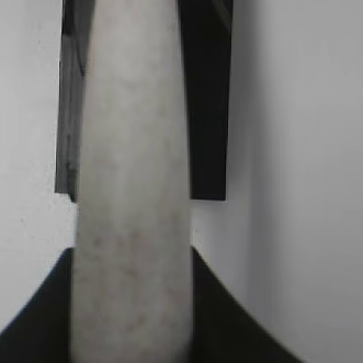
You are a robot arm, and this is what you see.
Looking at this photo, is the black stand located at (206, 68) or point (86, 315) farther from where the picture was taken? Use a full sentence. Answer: As for the black stand located at (206, 68) and point (86, 315), the farther away is the black stand located at (206, 68).
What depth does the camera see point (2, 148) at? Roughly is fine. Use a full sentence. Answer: The distance from the camera to point (2, 148) comes out to 10 inches.
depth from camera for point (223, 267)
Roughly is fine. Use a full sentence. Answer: The camera sees point (223, 267) at a depth of 10 inches.
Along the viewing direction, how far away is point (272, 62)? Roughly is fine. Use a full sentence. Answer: In camera coordinates, point (272, 62) has a depth of 10 inches.
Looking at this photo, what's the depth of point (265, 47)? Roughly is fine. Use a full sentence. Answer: The picture puts point (265, 47) at a depth of 10 inches.
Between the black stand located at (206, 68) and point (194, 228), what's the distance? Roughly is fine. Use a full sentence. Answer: The distance separating the black stand located at (206, 68) and point (194, 228) is roughly 3 inches.
